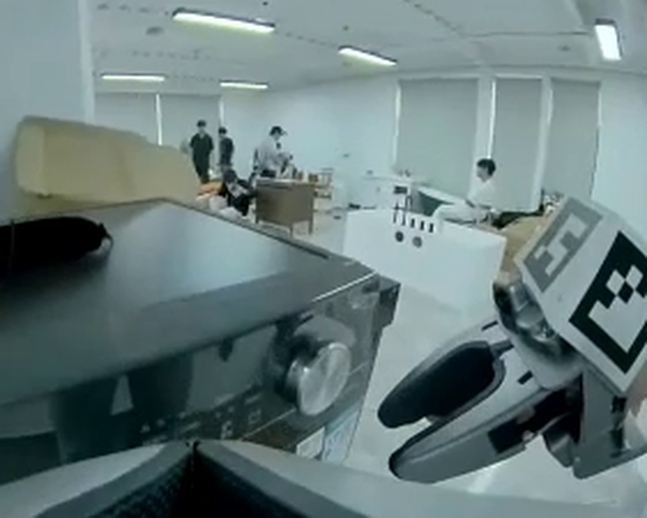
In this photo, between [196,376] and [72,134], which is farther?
[72,134]

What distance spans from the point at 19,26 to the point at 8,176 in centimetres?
62.3

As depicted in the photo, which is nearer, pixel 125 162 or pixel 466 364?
pixel 466 364

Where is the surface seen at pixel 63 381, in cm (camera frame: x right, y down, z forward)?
(-12.8, 6.5, 13.6)

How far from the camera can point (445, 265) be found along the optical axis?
126.15 inches

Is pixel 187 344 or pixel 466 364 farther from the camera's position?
pixel 466 364

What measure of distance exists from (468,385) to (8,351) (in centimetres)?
32.0

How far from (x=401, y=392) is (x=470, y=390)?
52 millimetres

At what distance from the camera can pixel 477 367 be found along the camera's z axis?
0.869ft

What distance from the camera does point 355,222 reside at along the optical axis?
3.85 meters

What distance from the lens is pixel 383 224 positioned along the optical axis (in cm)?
360.7

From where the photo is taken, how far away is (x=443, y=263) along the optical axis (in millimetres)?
3222

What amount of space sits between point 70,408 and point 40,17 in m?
1.58

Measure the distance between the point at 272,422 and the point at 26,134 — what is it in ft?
3.14

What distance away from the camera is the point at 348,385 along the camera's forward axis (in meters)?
0.34

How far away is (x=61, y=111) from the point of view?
1082mm

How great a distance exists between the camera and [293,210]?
4549 mm

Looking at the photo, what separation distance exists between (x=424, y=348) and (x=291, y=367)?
2.35m

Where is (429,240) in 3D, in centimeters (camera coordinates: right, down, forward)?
(94.6, -16.3, 328.2)

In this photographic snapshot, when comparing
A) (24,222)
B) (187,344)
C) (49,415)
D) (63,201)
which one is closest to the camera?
(49,415)

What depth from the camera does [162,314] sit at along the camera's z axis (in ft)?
0.68

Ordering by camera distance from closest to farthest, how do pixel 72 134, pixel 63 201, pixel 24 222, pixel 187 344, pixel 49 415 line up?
1. pixel 49 415
2. pixel 187 344
3. pixel 24 222
4. pixel 63 201
5. pixel 72 134

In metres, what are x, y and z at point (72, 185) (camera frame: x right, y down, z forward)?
(-0.615, -0.204, 0.709)
